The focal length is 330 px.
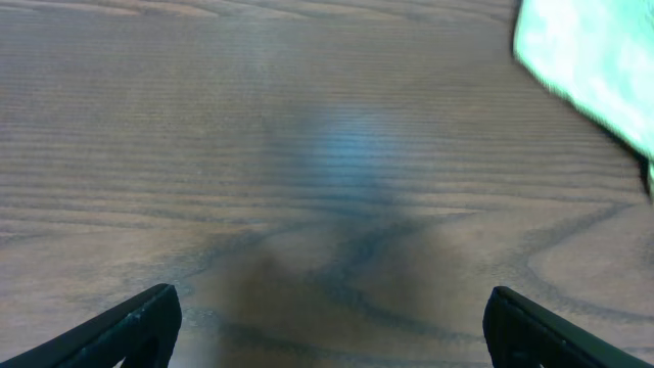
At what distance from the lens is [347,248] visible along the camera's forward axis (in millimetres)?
194

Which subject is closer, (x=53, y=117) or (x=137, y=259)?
(x=137, y=259)

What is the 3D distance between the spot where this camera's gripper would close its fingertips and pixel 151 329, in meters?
0.04

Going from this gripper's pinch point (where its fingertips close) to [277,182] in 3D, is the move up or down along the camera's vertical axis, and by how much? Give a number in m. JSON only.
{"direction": "up", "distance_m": 0.035}

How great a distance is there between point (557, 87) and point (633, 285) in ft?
0.51

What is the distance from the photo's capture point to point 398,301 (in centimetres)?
18.4

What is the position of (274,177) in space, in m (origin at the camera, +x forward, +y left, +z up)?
(0.210, 0.035, 0.004)

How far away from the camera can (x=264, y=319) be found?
174 millimetres

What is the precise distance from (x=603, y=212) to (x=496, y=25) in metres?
0.18

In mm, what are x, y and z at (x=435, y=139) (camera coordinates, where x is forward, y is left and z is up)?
(235, -75, 32)

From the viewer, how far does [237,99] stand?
0.23m

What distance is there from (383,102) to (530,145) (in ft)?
0.37

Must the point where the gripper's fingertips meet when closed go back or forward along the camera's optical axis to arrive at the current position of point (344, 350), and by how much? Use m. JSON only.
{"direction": "forward", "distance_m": 0.075}

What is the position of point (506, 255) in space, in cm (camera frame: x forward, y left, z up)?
(20.1, -10.7, -4.3)

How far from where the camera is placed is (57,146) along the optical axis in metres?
0.21

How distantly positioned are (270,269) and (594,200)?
0.22m

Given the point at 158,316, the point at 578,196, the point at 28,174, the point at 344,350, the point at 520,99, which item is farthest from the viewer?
the point at 520,99

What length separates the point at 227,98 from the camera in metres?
0.23

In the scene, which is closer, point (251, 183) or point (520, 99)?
point (251, 183)

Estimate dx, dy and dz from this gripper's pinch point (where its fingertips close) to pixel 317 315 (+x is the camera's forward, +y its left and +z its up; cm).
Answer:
(8.2, 0.6, -3.6)

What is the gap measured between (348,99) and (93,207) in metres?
0.18

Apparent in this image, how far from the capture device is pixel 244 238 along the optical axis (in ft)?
0.63

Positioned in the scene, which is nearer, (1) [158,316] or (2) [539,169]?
(1) [158,316]

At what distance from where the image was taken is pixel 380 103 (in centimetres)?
24.5

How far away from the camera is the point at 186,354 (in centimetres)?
16.3

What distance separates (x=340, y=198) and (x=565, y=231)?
14.7 cm

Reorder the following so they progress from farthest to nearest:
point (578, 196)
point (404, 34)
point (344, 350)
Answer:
point (404, 34)
point (578, 196)
point (344, 350)
